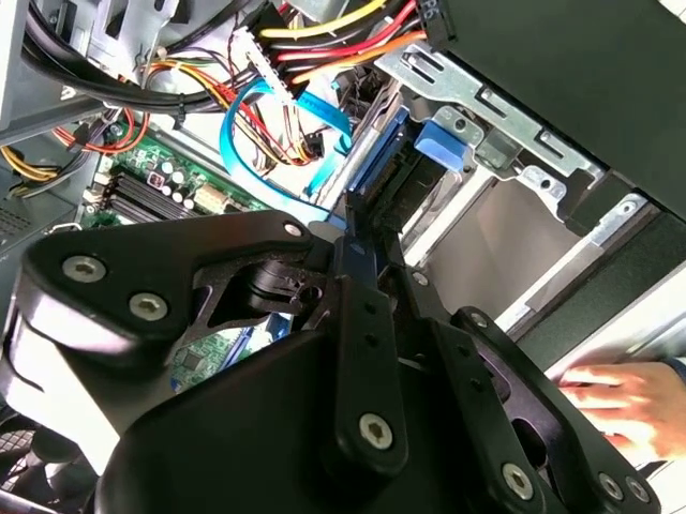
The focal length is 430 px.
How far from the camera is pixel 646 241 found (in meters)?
0.133

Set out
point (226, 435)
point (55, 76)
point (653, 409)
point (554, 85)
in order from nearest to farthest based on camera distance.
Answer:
1. point (226, 435)
2. point (554, 85)
3. point (55, 76)
4. point (653, 409)

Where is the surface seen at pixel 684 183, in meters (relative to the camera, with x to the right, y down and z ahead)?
(0.101, -0.021, 0.123)

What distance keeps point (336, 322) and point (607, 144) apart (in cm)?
9.6

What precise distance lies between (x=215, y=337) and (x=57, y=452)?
14.4 centimetres

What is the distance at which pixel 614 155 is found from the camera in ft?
0.400

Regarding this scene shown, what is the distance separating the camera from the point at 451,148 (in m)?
0.138

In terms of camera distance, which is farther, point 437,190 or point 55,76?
point 55,76

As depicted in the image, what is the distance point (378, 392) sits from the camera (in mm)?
71

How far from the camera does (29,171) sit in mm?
273

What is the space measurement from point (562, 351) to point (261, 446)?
0.442ft

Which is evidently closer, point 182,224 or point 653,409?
point 182,224

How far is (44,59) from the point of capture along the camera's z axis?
0.599 feet

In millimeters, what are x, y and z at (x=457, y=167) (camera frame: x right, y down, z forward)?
(38, -29, 139)

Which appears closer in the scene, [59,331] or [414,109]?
[59,331]

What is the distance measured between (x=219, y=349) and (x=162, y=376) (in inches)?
13.46

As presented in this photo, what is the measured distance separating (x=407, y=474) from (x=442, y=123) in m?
0.107

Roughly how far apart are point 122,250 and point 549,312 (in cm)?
13.8

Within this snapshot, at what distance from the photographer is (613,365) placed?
35.5 cm

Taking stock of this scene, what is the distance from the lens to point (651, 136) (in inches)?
4.66

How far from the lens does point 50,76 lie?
0.187m

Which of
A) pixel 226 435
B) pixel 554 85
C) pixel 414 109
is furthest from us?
pixel 414 109

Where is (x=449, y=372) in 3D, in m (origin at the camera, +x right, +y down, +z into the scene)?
(0.022, 0.023, 0.085)
